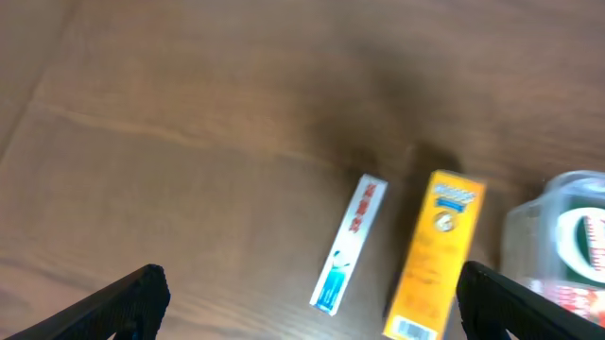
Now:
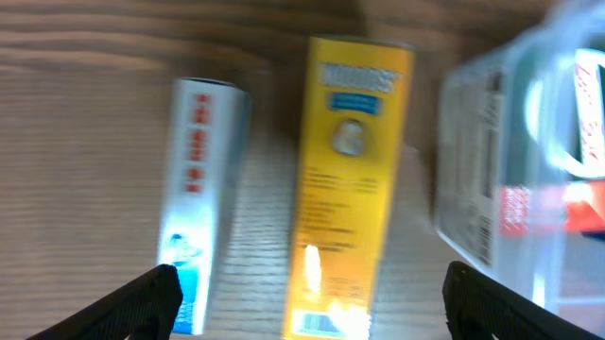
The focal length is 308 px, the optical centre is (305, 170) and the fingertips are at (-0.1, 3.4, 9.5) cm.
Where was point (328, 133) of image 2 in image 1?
[432, 217]
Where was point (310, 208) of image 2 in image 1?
[416, 254]
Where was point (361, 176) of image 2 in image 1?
[448, 243]
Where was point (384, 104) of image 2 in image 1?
[466, 207]
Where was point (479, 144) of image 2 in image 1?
[524, 248]
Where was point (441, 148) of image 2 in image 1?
[503, 252]
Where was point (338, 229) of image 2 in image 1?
[431, 270]
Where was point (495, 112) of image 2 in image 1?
[532, 228]
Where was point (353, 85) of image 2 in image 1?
[451, 195]
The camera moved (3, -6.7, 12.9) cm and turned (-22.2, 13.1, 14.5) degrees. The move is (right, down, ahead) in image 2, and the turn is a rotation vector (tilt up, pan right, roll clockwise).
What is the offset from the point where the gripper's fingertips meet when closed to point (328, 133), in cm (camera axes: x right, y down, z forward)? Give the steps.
Match in image 1: (432, 217)
Lens distortion: small
With the camera's turn undone = (432, 217) rotated by (22.2, -13.1, -14.5) degrees = (351, 74)
Disparity in y = 74 - 133 = -59 px
Pixels from centre = 74 - 170 = -96 px
Depth = (focal length * move down - pixels from centre * move ahead) / disparity = (308 * (-6.7) - (-96) * 12.9) / (-59) = (-2063.6 - (-1238.4)) / (-59) = -825.2 / (-59) = 14.0 cm
Right of the camera = (x - centre x) * depth / focal length = (328 - 305) * 14.0 / 308 = 1.0 cm
Down from the camera = (y - centre y) * depth / focal length = (133 - 170) * 14.0 / 308 = -1.7 cm
From the fingertips = (right, down, depth) - fingertips = (1.0, -1.7, 14.0) - (-0.1, 3.4, 9.5) = (1.1, -5.1, 4.5) cm
Between the fingers? no
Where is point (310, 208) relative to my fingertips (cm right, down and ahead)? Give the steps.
Match in image 1: (416, 254)
Lens distortion: small
With the camera's turn undone = (416, 254) rotated by (22.2, -13.1, -14.5) degrees = (342, 112)
Disparity in y = 112 - 208 = -96 px
Pixels from centre = 112 - 170 = -58 px
Depth = (focal length * move down - pixels from centre * move ahead) / disparity = (308 * (-6.7) - (-58) * 12.9) / (-96) = (-2063.6 - (-748.2)) / (-96) = -1315.4 / (-96) = 13.7 cm
Right of the camera = (x - centre x) * depth / focal length = (310 - 305) * 13.7 / 308 = 0.2 cm
Down from the camera = (y - centre y) * depth / focal length = (208 - 170) * 13.7 / 308 = 1.7 cm
From the fingertips = (right, down, depth) - fingertips = (0.2, 1.7, 13.7) - (-0.1, 3.4, 9.5) = (0.3, -1.7, 4.2) cm
Between the fingers? no
